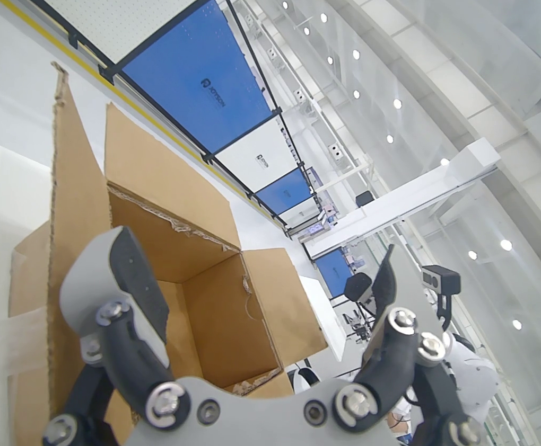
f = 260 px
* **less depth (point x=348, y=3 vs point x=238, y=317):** Point x=238, y=317.
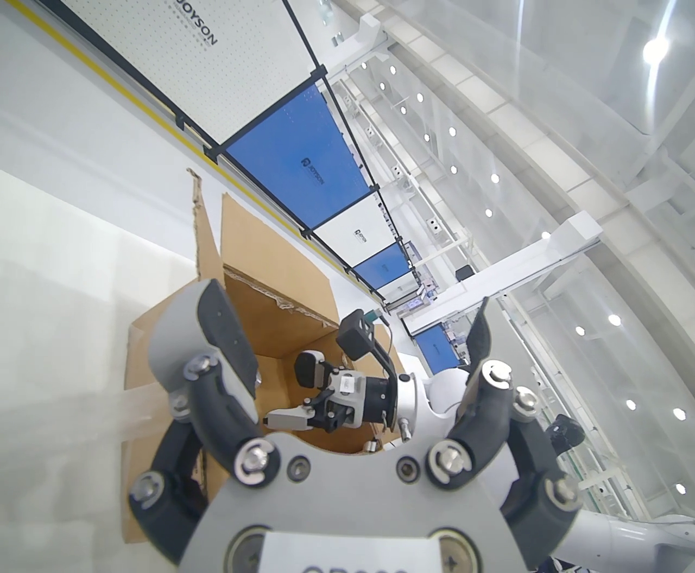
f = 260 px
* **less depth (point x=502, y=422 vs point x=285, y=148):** Point x=502, y=422.
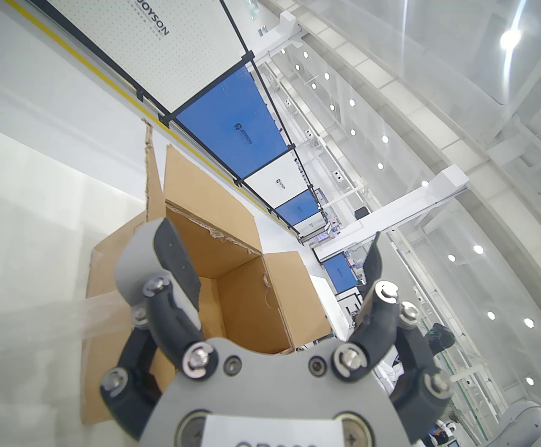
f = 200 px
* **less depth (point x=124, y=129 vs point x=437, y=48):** Point x=124, y=129.
